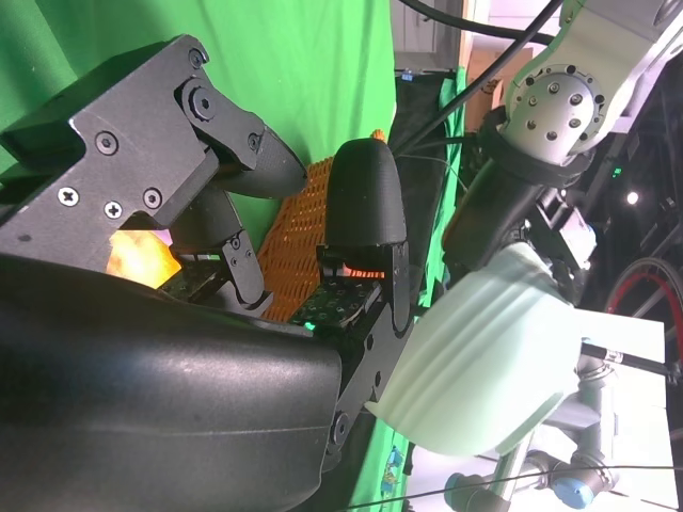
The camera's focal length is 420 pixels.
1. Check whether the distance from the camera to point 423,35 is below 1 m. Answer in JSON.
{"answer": false}
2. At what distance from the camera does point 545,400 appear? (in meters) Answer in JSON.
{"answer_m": 0.28}
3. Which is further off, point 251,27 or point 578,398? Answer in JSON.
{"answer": "point 578,398"}
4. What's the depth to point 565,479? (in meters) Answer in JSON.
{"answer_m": 1.42}
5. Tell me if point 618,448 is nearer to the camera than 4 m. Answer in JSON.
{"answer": true}
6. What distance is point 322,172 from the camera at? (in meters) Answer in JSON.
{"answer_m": 0.39}
